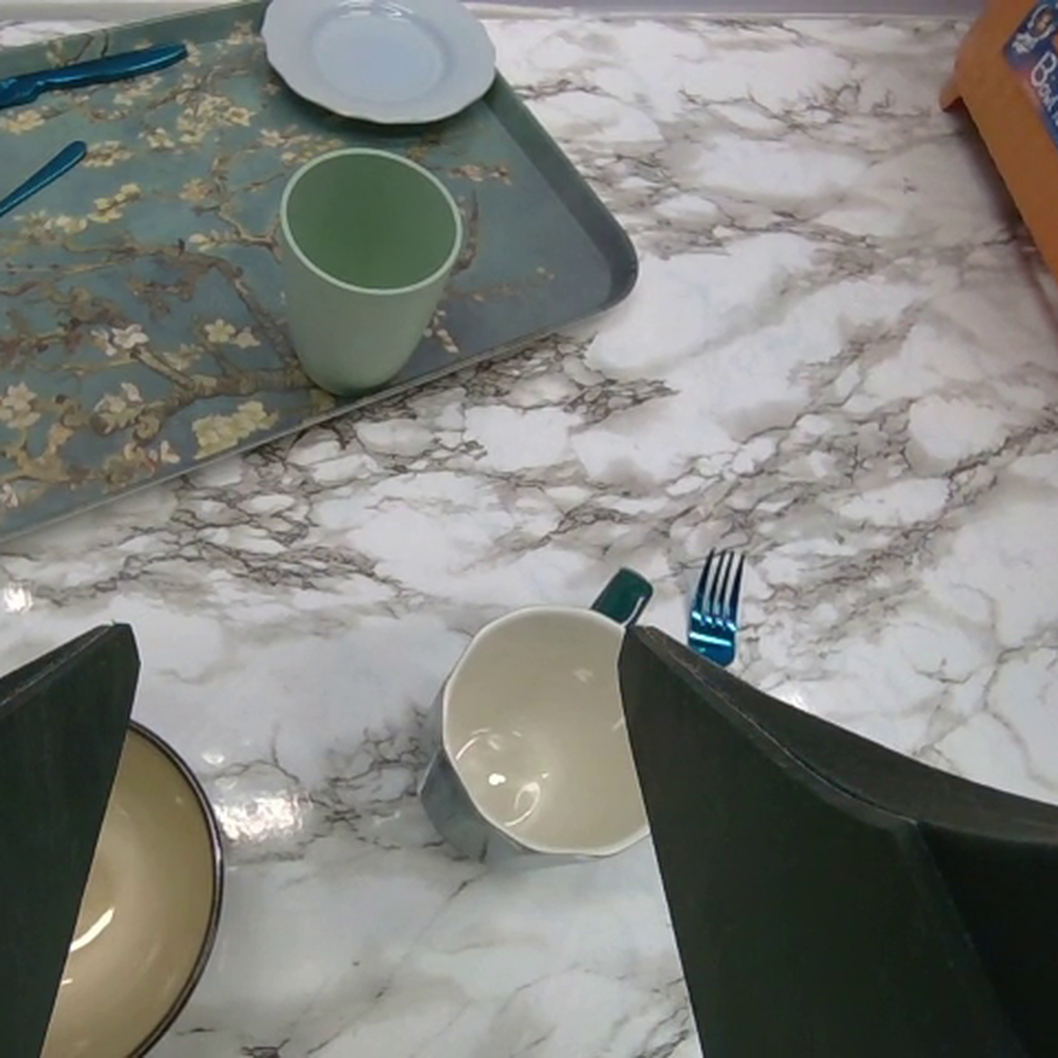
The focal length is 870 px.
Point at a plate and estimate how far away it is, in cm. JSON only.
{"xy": [375, 60], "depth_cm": 55.6}
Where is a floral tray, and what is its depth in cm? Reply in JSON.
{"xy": [95, 347], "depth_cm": 44.5}
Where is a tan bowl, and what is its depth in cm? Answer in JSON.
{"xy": [150, 909], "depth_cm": 33.0}
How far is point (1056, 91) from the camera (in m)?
0.527
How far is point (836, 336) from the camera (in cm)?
52.6
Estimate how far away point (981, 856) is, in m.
0.056
